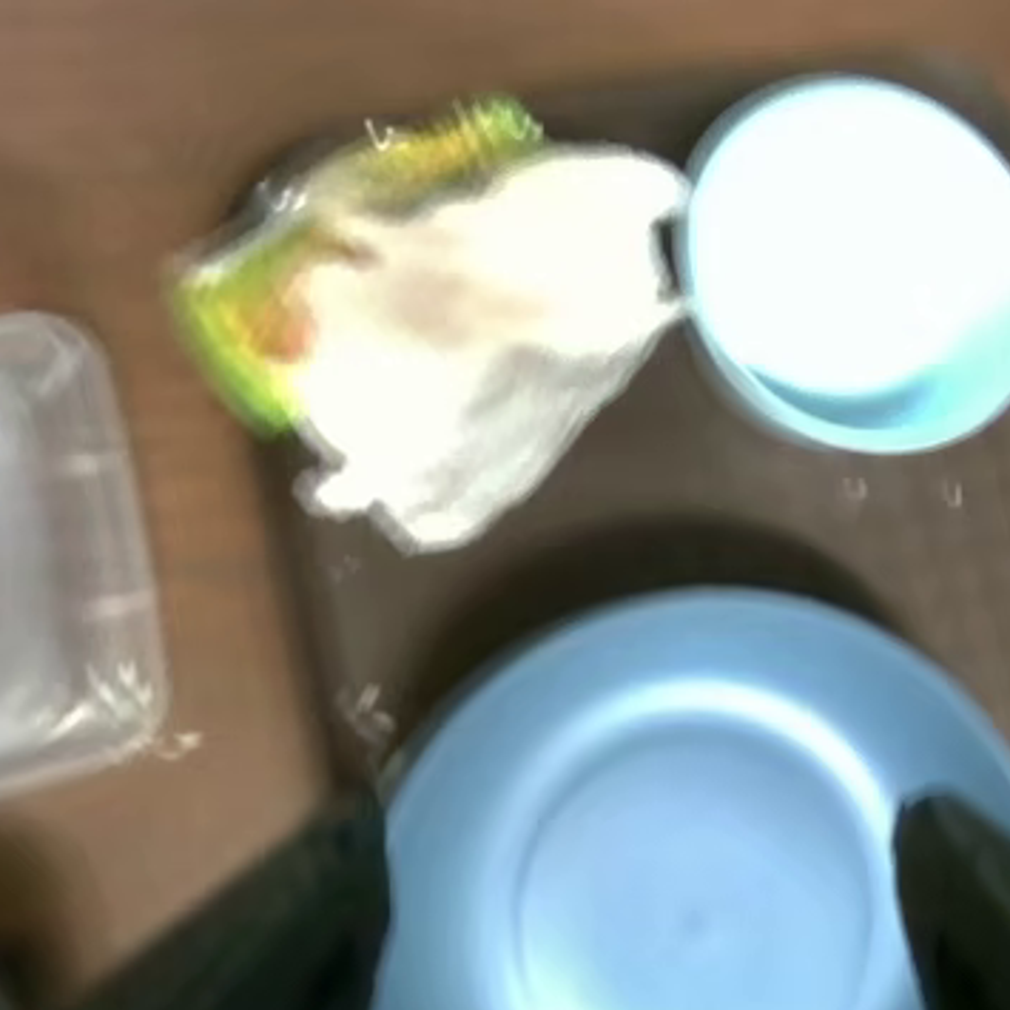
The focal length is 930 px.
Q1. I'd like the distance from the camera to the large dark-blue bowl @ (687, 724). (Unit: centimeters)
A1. 30.2 cm

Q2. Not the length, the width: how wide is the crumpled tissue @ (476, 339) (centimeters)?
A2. 11.3 cm

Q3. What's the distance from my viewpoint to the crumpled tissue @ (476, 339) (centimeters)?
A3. 29.2 cm

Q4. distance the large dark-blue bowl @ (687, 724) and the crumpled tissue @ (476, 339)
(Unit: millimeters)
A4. 141 mm

